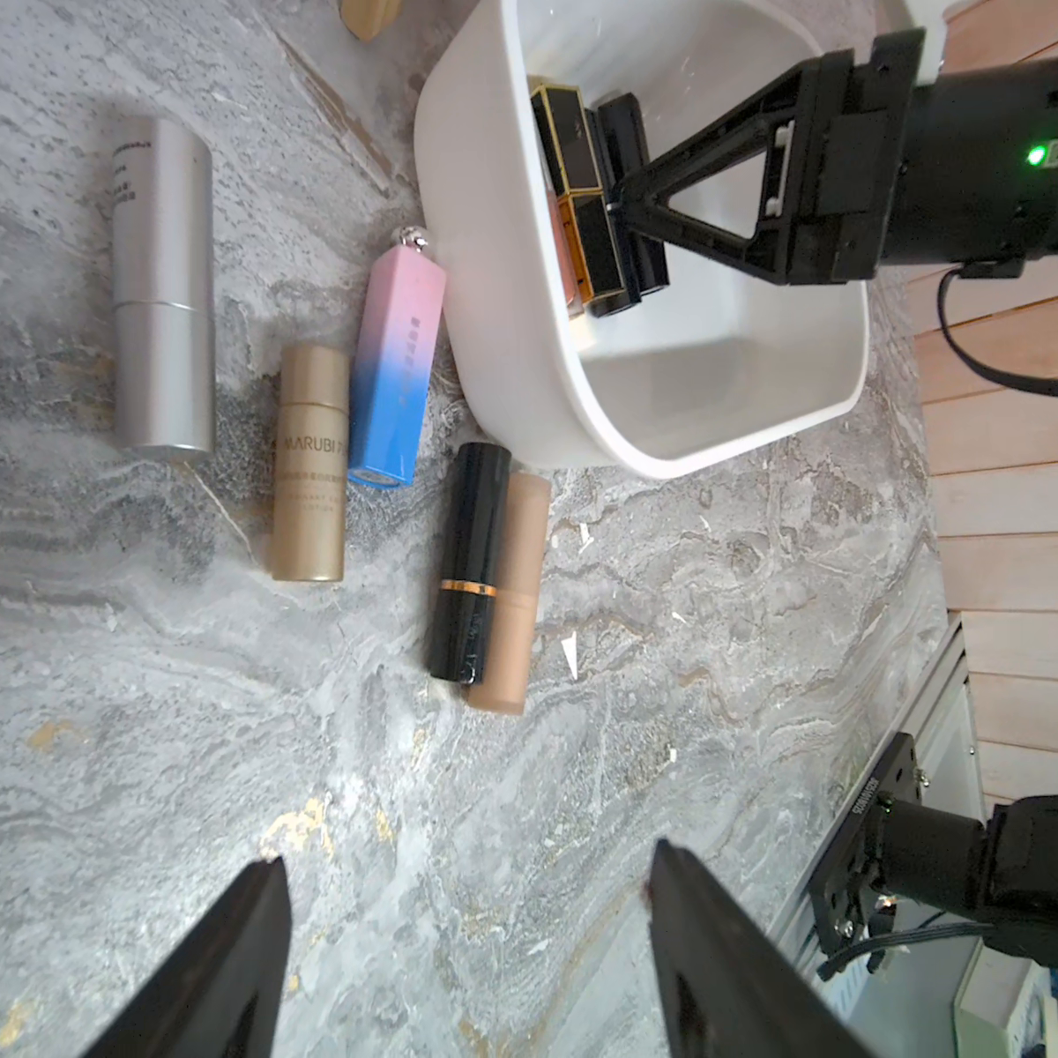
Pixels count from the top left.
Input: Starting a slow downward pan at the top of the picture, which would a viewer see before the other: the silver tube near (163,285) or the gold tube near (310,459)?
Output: the silver tube
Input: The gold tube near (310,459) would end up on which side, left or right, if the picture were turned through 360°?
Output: left
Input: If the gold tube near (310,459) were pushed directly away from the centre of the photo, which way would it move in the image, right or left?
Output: left
